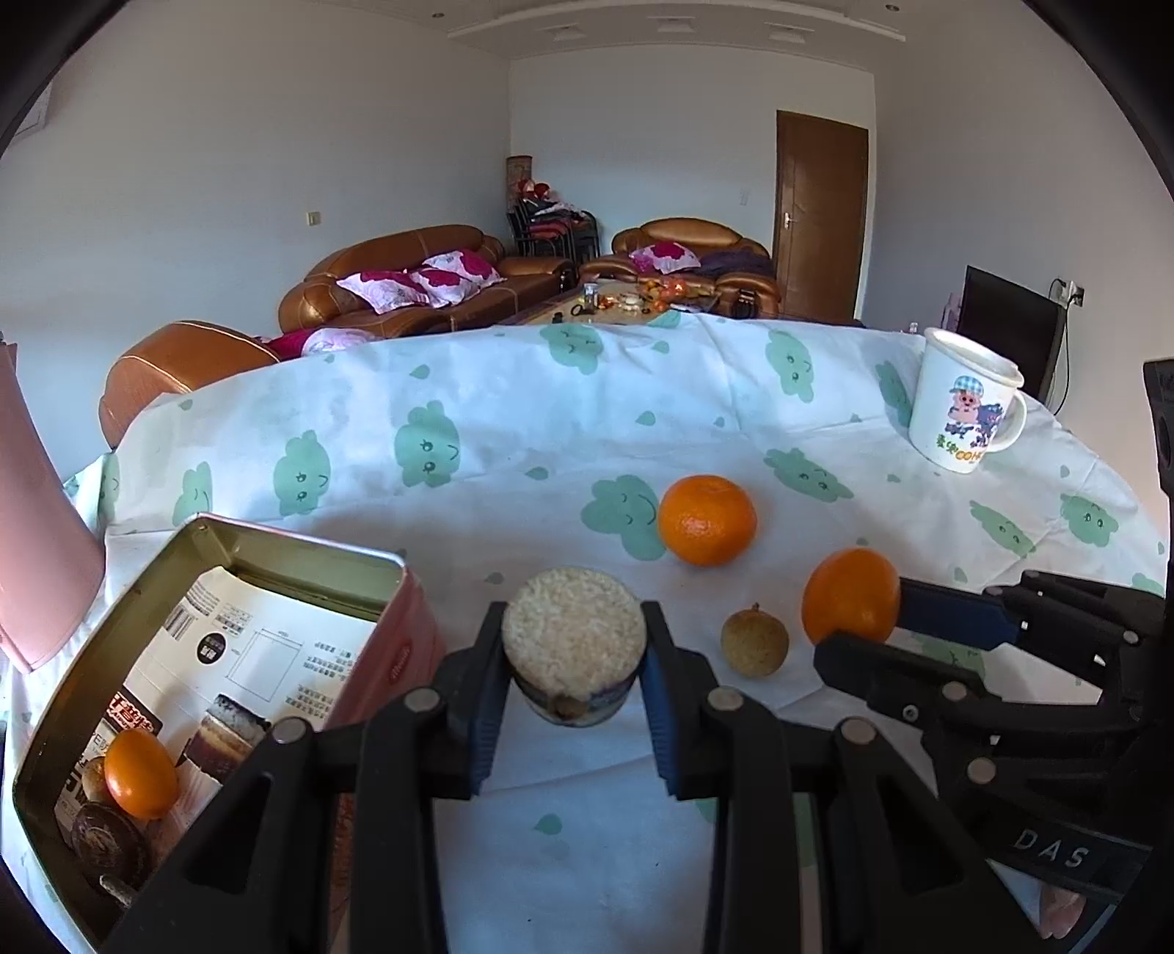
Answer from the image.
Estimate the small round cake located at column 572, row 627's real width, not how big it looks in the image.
1.2 inches
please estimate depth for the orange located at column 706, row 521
7.5 inches
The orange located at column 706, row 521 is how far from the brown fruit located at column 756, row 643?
2.4 inches
